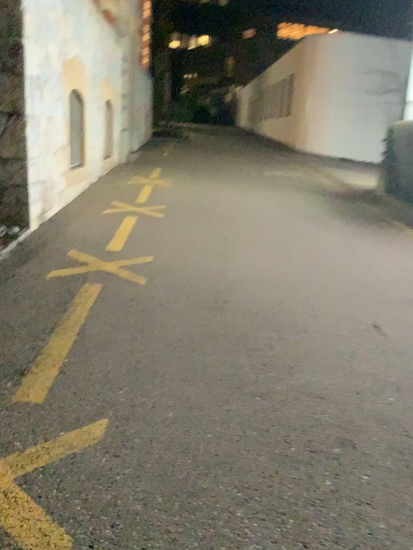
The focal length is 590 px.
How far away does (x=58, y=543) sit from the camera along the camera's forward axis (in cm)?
194

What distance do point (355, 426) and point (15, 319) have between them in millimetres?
2264

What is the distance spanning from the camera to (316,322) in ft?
14.1

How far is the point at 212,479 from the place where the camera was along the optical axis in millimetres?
2368

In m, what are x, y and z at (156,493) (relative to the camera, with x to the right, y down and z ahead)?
(-0.19, 0.84, 2.26)

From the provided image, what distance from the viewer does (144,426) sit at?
274 centimetres

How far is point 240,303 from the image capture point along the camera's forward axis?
4564 millimetres

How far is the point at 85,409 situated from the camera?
2.84 metres

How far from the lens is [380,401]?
3179mm

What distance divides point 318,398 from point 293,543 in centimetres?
120

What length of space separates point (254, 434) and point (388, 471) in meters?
0.61

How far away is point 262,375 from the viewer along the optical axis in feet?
11.1

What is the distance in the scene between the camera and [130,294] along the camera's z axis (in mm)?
4545

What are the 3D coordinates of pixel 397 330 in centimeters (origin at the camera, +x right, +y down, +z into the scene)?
(139, 41, 429)

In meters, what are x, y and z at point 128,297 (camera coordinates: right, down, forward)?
(-0.59, 0.17, 4.48)

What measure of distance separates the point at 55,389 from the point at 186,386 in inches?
26.8
